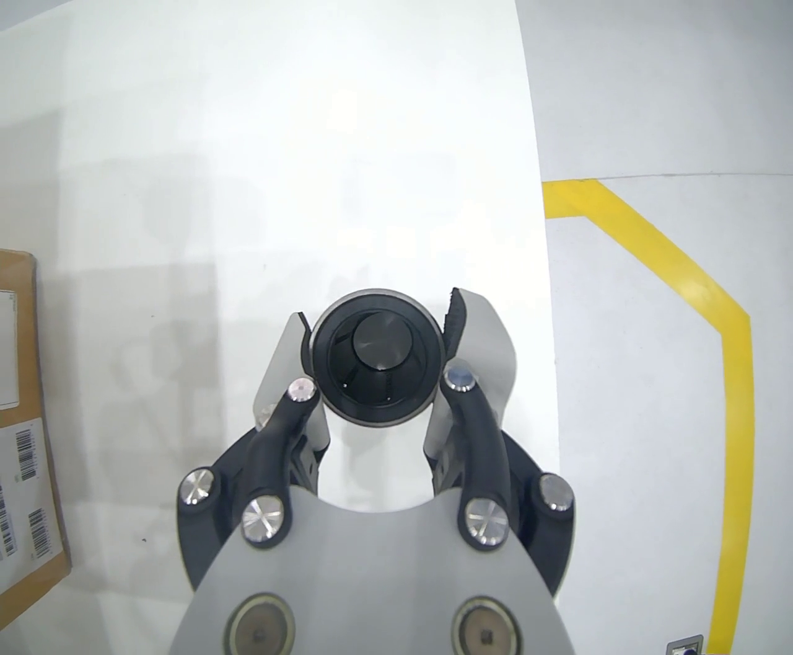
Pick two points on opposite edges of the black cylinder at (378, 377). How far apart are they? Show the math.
Physical size ≈ 4.8 cm
Endpoints: (373, 290), (382, 426)
Apparent size = √((382 − 373)² + (426 − 290)²) = 136 px
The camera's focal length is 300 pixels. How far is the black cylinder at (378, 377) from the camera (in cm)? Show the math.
Distance = focal length × physical size ÷ apparent size = 300 × 4.8 ÷ 136 = 10.6 cm
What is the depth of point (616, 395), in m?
0.726
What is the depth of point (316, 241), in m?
0.174
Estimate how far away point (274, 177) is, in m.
0.175
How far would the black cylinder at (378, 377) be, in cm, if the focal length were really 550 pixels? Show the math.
Distance = focal length × physical size ÷ apparent size = 550 × 4.8 ÷ 136 = 19.4 cm
